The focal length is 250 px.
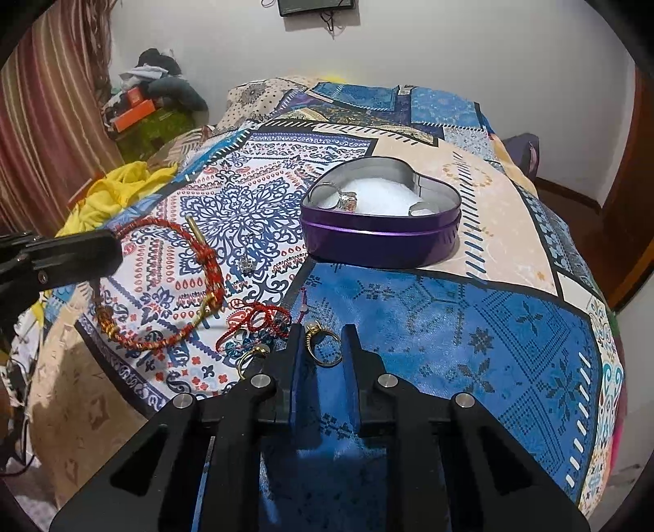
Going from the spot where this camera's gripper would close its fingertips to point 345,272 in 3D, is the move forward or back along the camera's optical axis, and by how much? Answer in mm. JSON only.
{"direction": "forward", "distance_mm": 19}

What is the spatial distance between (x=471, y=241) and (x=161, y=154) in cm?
133.5

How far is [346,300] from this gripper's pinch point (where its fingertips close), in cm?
2.6

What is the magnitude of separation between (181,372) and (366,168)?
192mm

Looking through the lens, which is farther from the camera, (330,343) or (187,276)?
(187,276)

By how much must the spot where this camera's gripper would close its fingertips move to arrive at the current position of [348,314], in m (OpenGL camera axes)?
(0.015, 0.014, -0.001)

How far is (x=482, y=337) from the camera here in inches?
3.99

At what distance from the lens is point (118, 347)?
0.362 feet

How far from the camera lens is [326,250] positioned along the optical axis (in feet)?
0.501

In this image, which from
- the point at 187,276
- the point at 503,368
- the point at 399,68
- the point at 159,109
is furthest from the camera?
the point at 159,109

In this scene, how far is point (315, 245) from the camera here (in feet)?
0.508

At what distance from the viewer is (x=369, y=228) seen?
0.431 ft

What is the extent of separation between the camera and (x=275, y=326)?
0.433ft

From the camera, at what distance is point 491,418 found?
5.2 centimetres

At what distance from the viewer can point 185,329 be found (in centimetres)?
12.9

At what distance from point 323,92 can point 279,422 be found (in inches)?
31.52

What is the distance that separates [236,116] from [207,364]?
661 millimetres

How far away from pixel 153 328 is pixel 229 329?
0.048 m

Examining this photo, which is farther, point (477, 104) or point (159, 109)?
point (159, 109)

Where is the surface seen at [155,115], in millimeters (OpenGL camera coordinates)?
(-1030, 980, -1123)

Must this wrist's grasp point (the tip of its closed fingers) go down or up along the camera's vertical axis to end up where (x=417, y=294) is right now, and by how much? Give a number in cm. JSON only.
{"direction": "up", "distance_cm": 2.4}

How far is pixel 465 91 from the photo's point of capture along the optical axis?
93.6cm

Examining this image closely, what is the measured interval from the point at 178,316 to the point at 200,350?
0.030 m

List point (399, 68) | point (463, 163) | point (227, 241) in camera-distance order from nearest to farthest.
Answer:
point (227, 241) < point (463, 163) < point (399, 68)

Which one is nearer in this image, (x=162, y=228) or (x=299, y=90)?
(x=162, y=228)

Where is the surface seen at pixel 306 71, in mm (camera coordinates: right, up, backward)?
(-69, 1135, -1115)

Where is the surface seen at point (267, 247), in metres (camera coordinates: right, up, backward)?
(-0.037, 0.016, -0.177)
